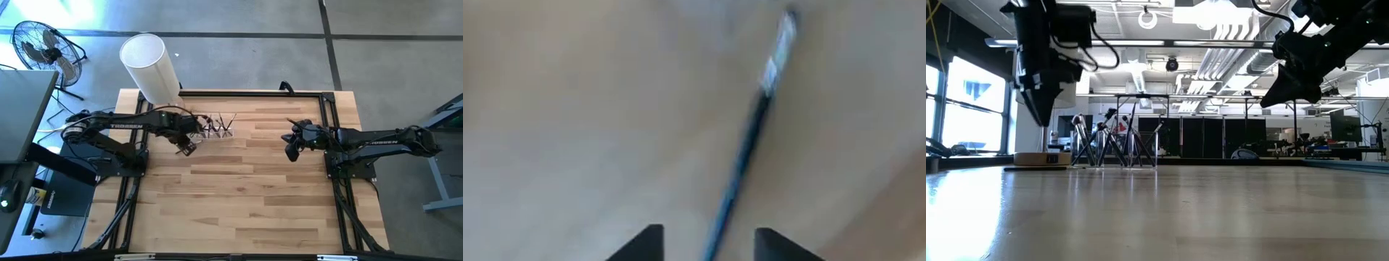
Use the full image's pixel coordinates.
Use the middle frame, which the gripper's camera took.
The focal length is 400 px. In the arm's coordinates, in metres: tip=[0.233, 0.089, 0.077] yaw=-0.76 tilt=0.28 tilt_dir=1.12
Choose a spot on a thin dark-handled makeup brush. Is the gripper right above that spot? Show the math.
Thin dark-handled makeup brush: at (739, 181)
Where the gripper would land: (717, 207)
Error right in the picture ~ 0.010 m
Error up in the picture ~ 0.012 m
Picture right, in the arm's axes = (cos(yaw), sin(yaw)) = (cos(-0.76), sin(-0.76)) = (0.725, -0.689)
Picture up, in the arm's axes = (-sin(yaw), cos(yaw)) = (0.689, 0.725)
Move = error right * picture right + error up * picture up = 0.010 * (0.725, -0.689) + 0.012 * (0.689, 0.725) = (0.016, 0.002) m
Target = tip + move = (0.233, 0.089) + (0.016, 0.002) = (0.249, 0.091) m
Length of the move = sqrt(0.016**2 + 0.002**2) = 0.016 m
Lined up (within 0.02 m)? 0.016 < 0.02, so yes
